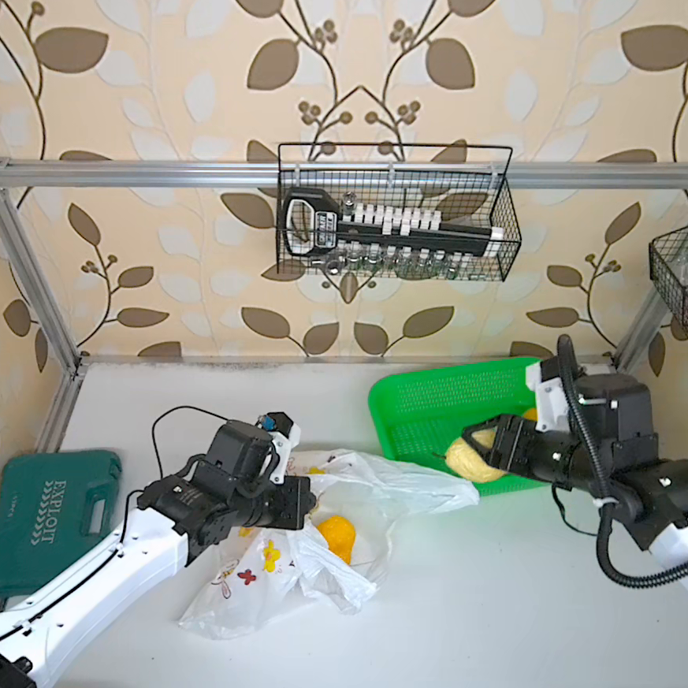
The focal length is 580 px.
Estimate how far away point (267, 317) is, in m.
1.19
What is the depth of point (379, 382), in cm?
107.6
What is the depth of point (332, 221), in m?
0.85
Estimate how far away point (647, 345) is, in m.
1.21
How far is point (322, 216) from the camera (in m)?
0.84
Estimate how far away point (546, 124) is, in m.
0.90
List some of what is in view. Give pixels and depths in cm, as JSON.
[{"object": "black white tool set", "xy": [317, 221], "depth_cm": 85.5}]
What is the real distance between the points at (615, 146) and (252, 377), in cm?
76.8
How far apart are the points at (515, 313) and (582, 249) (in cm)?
17.3
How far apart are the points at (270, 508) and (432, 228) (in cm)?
46.7
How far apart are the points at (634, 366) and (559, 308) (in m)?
0.23
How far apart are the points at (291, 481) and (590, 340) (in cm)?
84.1
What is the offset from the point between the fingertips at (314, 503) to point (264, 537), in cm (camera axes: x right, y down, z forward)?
-7.0, 4.6, -1.4
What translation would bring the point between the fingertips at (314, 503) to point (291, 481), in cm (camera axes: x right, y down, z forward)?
-3.0, -4.1, -9.5
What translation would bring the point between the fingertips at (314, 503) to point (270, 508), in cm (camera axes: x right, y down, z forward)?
-5.4, -1.0, -11.6
